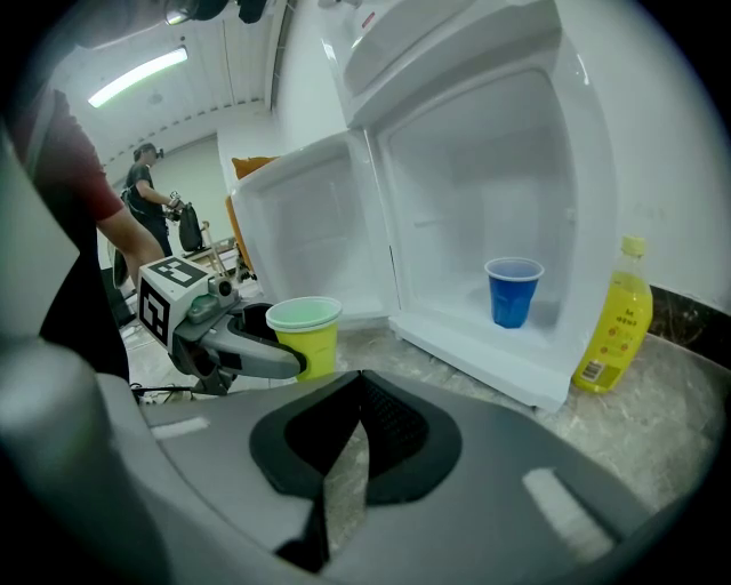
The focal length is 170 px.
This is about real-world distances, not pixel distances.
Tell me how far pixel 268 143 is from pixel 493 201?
3.712 m

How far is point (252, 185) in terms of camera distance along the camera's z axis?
317mm

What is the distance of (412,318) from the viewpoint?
322mm

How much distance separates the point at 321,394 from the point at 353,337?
0.334 meters

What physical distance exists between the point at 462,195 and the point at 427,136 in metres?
0.137

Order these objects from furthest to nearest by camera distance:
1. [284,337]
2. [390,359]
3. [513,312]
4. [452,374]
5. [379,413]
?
[390,359] > [452,374] > [513,312] > [284,337] > [379,413]

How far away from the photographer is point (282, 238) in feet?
1.184

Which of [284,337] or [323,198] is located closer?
[284,337]

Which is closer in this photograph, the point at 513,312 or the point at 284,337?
the point at 284,337

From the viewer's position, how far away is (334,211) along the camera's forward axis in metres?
0.323

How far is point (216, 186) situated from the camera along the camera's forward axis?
2.479m

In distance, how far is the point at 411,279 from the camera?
0.308 metres

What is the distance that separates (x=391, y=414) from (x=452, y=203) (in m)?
0.383

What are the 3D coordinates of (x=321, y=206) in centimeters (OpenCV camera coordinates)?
(-8.1, -16.4, 32.3)

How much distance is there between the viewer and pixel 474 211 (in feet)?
0.972

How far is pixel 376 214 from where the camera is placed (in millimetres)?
277

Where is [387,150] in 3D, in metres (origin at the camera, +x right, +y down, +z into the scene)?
(0.042, -0.221, 0.233)

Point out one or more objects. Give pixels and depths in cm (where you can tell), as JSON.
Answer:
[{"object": "yellow bottle", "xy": [613, 331]}, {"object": "blue cup", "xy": [514, 294], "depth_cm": 16.8}, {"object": "fridge", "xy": [481, 173], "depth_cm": 25.1}]
